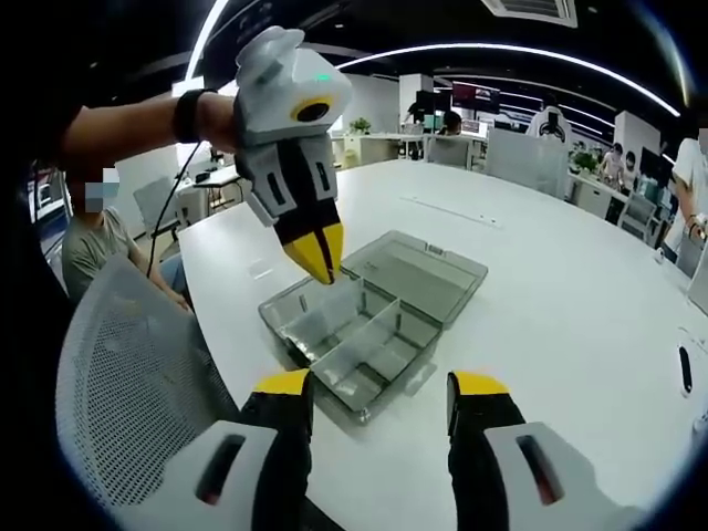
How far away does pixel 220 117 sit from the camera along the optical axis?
0.447ft

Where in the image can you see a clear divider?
[371,329]

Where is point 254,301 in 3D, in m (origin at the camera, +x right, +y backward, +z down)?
(-0.170, -0.308, 0.048)

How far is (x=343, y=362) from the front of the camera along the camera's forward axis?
201 millimetres

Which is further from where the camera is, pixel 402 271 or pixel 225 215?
pixel 225 215

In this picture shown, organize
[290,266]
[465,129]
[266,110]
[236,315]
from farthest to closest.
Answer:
[465,129]
[290,266]
[236,315]
[266,110]

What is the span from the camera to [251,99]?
10.3 cm

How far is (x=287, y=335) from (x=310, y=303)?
82mm

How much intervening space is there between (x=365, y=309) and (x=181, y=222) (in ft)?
8.538

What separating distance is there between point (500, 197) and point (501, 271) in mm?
482

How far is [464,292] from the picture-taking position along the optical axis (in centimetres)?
25.5

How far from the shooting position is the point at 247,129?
0.118 meters

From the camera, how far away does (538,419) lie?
148mm

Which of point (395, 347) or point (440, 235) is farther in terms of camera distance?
point (440, 235)

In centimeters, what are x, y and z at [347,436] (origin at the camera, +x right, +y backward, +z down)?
(-2.0, -16.3, 14.5)

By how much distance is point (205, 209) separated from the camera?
1629 millimetres

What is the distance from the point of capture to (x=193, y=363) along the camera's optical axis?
204 millimetres

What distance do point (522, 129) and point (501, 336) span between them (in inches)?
229.18
